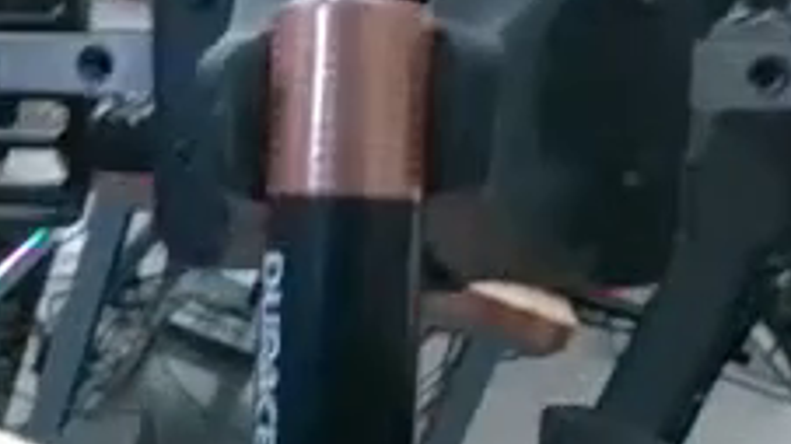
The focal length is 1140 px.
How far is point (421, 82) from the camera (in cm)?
10.6
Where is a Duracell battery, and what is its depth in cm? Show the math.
Location: (348, 40)
Edges: (259, 280), (417, 287)
Span in the image = √((417 − 259)² + (287 − 280)²) = 158 px
Physical span ≈ 1.4 cm
Depth = focal length × physical span ÷ span in the image = 1140 × 1.4 ÷ 158 = 10.1 cm
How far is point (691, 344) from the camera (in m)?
0.522
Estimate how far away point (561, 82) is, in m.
0.150
